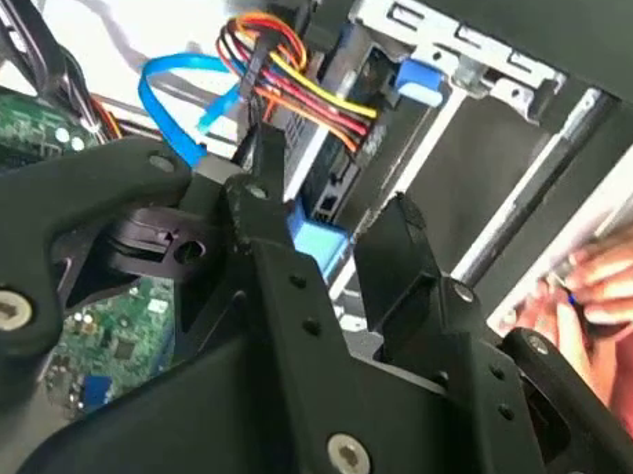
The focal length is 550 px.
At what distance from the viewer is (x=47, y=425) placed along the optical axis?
0.212ft

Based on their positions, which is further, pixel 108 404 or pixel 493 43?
pixel 493 43

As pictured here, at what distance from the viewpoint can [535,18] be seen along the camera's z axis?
171 mm

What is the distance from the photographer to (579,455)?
0.319ft

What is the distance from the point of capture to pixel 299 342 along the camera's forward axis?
77 millimetres

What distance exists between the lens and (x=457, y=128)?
0.30 m

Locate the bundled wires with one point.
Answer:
(295, 62)

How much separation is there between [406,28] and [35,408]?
149 mm

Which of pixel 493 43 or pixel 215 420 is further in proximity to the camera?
pixel 493 43

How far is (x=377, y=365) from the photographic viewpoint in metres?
0.09

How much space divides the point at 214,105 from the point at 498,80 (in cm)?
14.3

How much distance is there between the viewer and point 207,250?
11.1cm

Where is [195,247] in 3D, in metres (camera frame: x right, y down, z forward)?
(-0.025, 0.002, 0.111)

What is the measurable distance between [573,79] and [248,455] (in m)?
0.18

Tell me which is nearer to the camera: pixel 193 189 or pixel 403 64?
pixel 193 189

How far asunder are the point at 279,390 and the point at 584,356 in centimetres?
47.6

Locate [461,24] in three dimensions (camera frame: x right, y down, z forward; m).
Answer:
(0.046, -0.067, 0.172)

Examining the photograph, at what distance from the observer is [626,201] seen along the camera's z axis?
0.47 m
